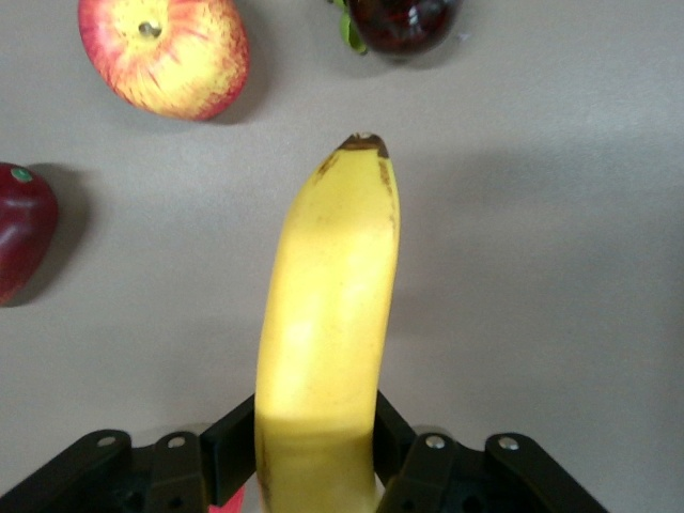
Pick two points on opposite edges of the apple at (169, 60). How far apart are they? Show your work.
Physical size ~ 7.2 cm
Edges: (90, 60), (248, 60)
Size in pixels = 248 - 90 = 158 px
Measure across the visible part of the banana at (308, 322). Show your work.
Physical size ~ 3.4 cm
Edges: (264, 319), (386, 329)
Size in pixels = sqrt((386 - 264)**2 + (329 - 319)**2) = 122 px
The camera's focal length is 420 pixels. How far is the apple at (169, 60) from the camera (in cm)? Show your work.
Distance from the camera = focal length * physical size / size in pixels = 420 * 7.2 / 158 = 19.1 cm
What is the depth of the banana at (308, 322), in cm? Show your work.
Distance from the camera = focal length * physical size / size in pixels = 420 * 3.4 / 122 = 11.7 cm
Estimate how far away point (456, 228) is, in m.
0.25
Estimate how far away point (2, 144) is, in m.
0.26
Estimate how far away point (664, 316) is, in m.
0.26
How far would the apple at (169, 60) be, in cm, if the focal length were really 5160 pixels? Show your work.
Distance from the camera = focal length * physical size / size in pixels = 5160 * 7.2 / 158 = 235.1 cm
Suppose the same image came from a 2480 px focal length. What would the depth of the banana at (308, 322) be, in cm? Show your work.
Distance from the camera = focal length * physical size / size in pixels = 2480 * 3.4 / 122 = 69.1 cm
